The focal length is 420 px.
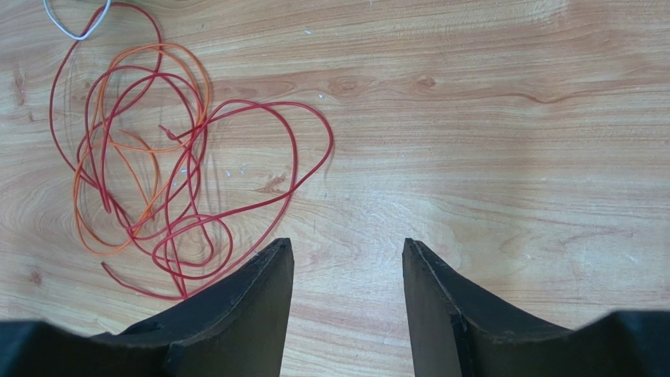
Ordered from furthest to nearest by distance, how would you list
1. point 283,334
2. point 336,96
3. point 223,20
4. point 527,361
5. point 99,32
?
1. point 99,32
2. point 223,20
3. point 336,96
4. point 283,334
5. point 527,361

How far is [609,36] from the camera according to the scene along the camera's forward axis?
0.189 m

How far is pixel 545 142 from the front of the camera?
0.657 ft

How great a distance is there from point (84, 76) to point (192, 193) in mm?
151

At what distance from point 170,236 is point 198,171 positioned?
53 millimetres

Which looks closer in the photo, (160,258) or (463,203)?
(463,203)

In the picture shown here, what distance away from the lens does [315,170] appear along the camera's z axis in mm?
252

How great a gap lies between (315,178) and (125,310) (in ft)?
0.640

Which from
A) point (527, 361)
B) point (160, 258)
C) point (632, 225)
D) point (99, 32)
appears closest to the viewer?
point (527, 361)

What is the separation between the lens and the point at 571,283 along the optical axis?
0.194m

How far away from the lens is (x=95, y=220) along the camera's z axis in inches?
13.39

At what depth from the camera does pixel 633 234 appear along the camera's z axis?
184mm

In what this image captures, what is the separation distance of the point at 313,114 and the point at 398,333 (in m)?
0.137

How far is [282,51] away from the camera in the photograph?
265mm

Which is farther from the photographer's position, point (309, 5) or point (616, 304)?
point (309, 5)

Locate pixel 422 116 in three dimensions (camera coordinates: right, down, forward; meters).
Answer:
(0.047, -0.039, 0.227)

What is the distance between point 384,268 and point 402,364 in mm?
55

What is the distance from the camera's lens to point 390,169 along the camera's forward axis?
23.4 centimetres

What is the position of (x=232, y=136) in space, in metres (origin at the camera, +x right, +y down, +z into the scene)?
(-0.067, -0.034, 0.281)

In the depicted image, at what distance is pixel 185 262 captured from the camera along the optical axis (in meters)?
0.299

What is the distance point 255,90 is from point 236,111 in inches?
0.76

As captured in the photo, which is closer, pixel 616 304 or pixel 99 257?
pixel 616 304

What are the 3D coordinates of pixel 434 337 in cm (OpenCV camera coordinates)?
(2.2, 3.3, 9.1)
